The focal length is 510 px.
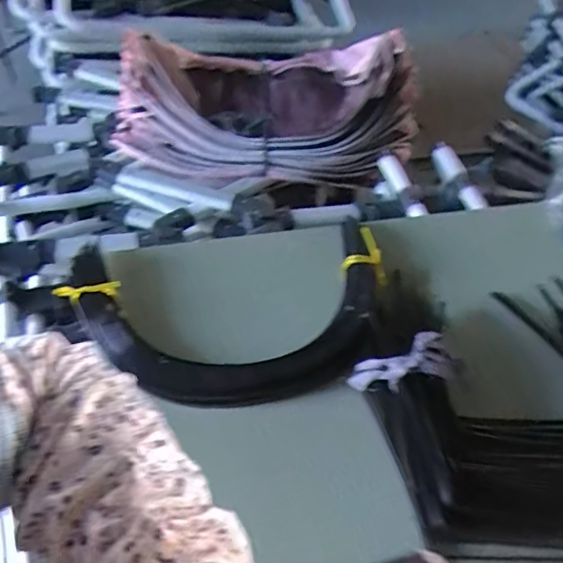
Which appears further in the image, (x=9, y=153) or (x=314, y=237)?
(x=9, y=153)

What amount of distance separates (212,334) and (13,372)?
0.612 metres

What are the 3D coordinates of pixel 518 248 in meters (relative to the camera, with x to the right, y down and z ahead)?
(0.420, -0.058, 0.909)

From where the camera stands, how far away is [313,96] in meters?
1.160

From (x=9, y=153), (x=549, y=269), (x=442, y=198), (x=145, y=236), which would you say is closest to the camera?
(x=549, y=269)

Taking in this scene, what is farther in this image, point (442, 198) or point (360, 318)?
point (442, 198)

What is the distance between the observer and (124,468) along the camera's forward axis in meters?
0.242

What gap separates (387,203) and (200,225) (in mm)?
399

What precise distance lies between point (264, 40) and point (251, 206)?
64.1 cm

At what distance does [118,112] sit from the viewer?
1230 millimetres

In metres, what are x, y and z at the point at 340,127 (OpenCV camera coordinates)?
(0.128, -0.335, 1.116)

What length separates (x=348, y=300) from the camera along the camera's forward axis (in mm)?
784

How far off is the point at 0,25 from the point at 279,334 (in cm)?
211.0

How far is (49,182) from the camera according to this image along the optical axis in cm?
139.2

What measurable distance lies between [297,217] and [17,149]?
0.871 meters

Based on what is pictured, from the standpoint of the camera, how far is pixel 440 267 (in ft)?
3.120

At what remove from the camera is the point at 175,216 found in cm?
105.6

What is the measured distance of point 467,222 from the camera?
3.093 feet

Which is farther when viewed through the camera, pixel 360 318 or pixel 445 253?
pixel 445 253

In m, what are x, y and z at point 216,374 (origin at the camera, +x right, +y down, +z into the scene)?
(-0.088, 0.126, 0.694)

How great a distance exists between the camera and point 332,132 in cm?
112.0

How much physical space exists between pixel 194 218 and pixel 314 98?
39.1 cm

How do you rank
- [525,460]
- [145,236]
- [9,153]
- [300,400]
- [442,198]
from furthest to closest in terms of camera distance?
[9,153] > [442,198] > [145,236] > [300,400] > [525,460]
